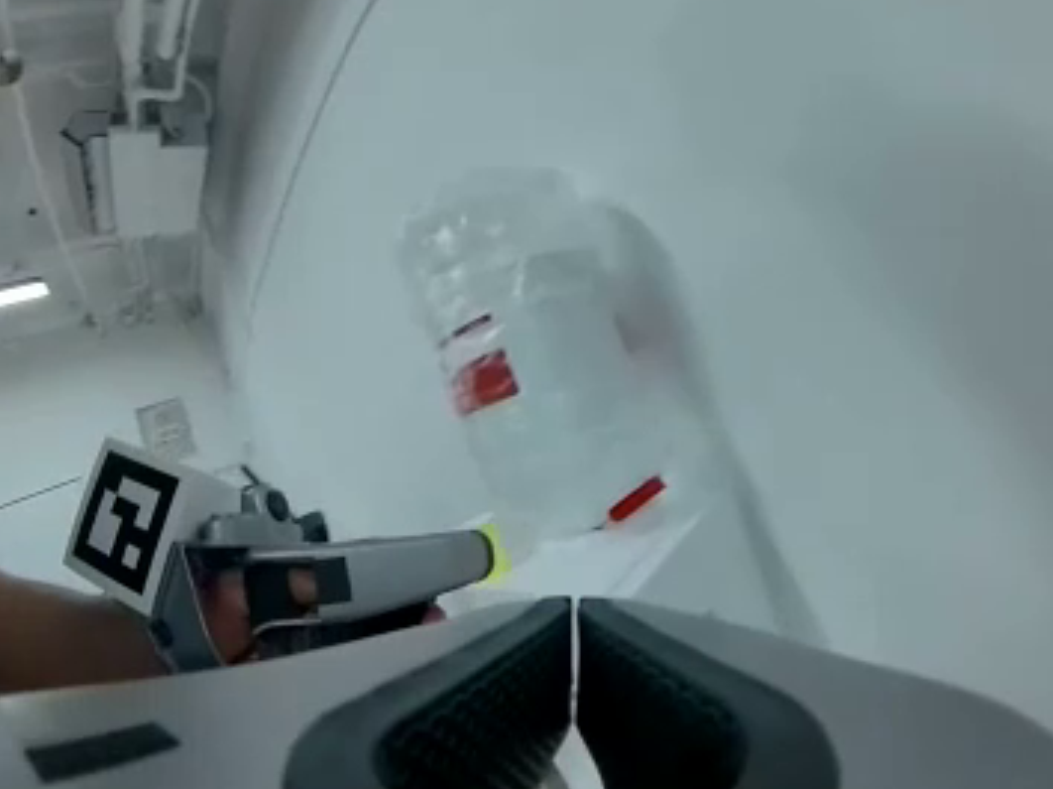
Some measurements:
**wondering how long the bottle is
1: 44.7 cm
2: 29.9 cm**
1

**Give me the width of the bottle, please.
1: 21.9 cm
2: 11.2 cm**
1

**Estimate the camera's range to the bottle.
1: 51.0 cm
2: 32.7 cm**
1

